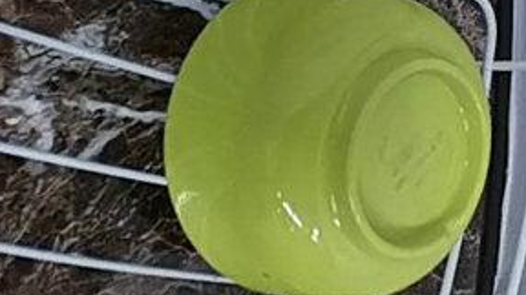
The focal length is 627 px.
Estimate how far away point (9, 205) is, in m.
0.183
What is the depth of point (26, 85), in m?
0.187
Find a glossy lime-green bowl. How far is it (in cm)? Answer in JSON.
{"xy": [327, 133], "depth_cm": 15.9}
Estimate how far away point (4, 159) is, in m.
0.182
